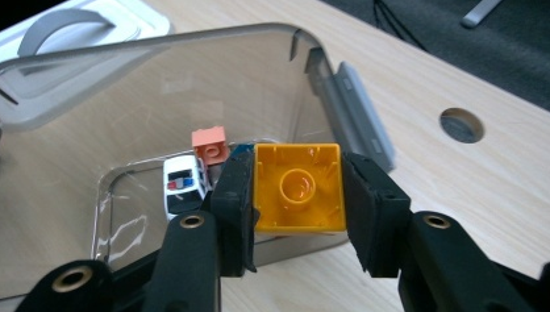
**Question:** Find the real distance, not the image one, between pixel (274, 274) and pixel (95, 179). (Unit: centimeters)
**Answer:** 20.4 centimeters

**Question:** How far off is pixel (230, 236) from pixel (221, 26), in centimeters?
**Answer:** 39.6 centimeters

**Question:** How far into the scene is pixel (204, 52), counting from the camera, in centimeters?
**Answer:** 21.5 centimeters

**Question:** What's the camera depth reading for pixel (274, 274), in centimeters?
**Answer:** 24.9 centimeters

